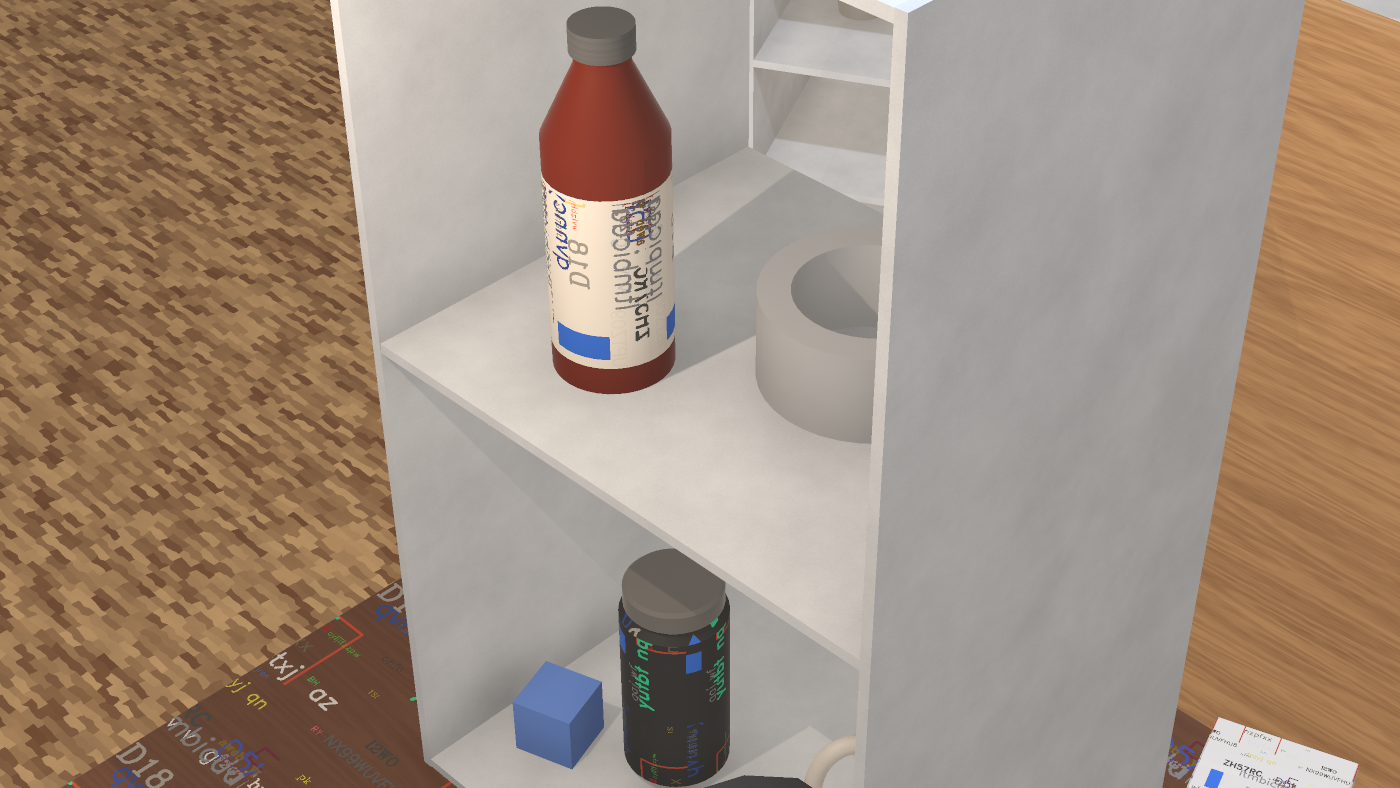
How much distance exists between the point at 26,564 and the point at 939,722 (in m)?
1.669

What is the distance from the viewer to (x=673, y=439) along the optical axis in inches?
38.93

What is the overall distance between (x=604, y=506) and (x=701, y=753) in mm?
155

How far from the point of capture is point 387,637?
1.316 metres

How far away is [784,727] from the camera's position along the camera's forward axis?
1.246m

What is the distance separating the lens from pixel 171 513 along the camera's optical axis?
2443 millimetres

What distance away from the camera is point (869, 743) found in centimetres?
89.9

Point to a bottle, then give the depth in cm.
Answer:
[608,213], 95.4 cm

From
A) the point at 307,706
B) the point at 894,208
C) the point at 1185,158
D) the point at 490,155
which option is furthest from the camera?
the point at 307,706

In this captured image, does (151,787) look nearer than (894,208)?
No

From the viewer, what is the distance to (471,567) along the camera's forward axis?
117.9 cm

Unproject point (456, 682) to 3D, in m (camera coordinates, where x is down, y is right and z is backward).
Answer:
(0.163, -0.137, -1.215)

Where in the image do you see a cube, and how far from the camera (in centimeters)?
(558, 714), 120.5 centimeters

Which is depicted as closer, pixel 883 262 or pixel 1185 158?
pixel 883 262

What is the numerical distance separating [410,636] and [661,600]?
0.474ft

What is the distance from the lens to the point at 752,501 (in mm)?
954

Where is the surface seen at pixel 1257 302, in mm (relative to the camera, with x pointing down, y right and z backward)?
(-61, 371, -1432)

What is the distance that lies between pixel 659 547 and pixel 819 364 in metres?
0.363

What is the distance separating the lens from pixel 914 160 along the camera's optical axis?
731 mm
